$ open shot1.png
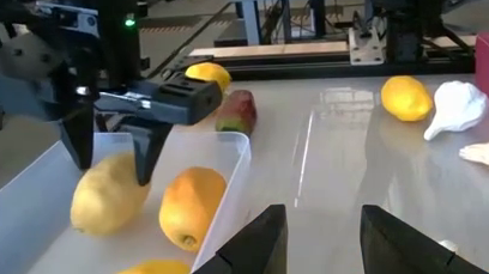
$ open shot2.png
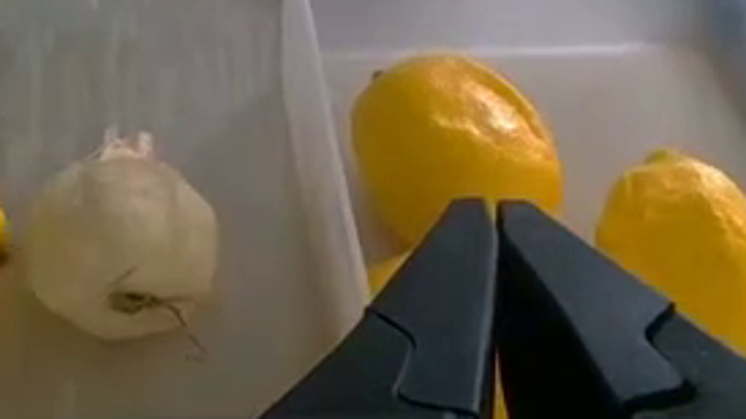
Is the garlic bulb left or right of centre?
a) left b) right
a) left
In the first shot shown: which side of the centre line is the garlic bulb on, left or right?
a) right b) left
a) right
